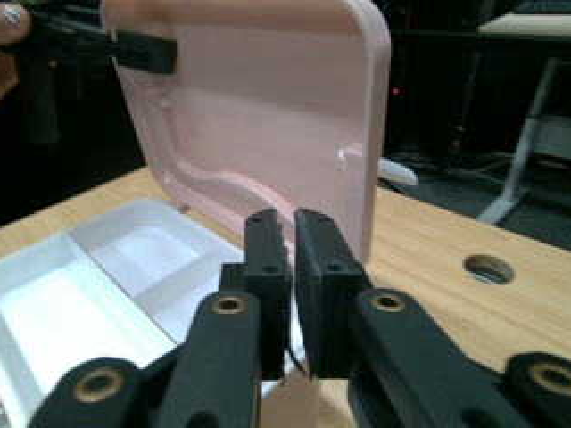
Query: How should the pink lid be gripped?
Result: Gently, by its rim
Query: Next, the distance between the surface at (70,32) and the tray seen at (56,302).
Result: 0.183 m
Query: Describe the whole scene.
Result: A white divided container sits on a light wooden table, with a pink lid held upright beside it. Black gripper fingers reach in from the bottom, and another black gripper holds the lid at the upper left. The background is dark, with a table leg and some cables on the floor.
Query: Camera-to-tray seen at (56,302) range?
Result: 0.266 m
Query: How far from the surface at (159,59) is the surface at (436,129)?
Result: 2.002 m
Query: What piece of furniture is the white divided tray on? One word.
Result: Table
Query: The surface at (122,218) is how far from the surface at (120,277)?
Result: 0.061 m
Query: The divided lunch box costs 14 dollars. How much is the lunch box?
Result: 14 dollars
